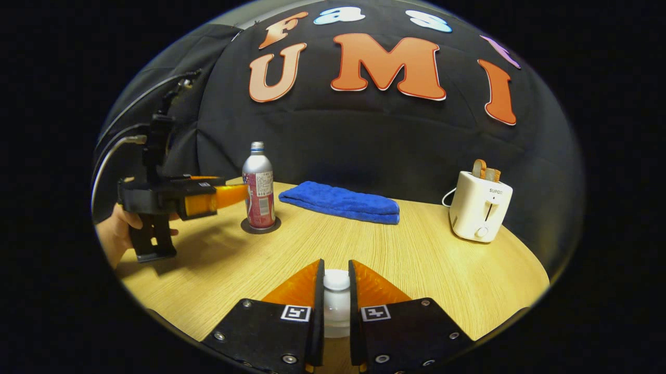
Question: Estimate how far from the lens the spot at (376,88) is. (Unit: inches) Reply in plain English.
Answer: Looking through the camera, the spot at (376,88) is about 16.5 in away.

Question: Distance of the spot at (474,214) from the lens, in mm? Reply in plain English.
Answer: Relative to the camera, the spot at (474,214) sits at a depth of 276 mm.

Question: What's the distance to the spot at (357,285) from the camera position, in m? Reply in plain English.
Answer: Relative to the camera, the spot at (357,285) sits at a depth of 0.102 m.

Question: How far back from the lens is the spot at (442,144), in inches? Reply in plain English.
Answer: The z-distance from the camera to the spot at (442,144) is 16.7 in.

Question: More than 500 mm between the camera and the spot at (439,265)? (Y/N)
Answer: N

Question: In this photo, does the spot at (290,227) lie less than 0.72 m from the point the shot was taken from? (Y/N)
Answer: Y

